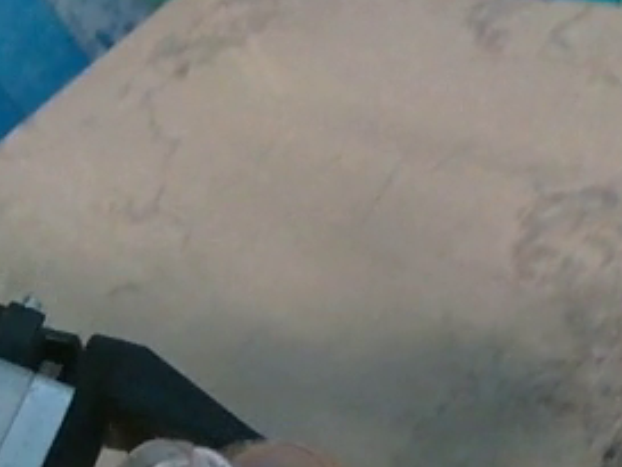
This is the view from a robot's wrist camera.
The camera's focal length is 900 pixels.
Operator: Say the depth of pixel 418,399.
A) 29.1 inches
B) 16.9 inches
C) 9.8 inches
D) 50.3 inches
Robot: B)
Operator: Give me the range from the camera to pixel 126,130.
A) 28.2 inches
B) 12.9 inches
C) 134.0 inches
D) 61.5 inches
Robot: A)
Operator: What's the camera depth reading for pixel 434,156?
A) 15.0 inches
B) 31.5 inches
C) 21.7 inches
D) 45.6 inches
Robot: C)
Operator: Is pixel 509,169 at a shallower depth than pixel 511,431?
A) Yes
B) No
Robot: B)
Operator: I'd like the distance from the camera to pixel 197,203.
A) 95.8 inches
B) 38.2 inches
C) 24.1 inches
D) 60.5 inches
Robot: C)
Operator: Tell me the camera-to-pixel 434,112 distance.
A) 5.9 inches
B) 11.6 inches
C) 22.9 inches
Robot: C)
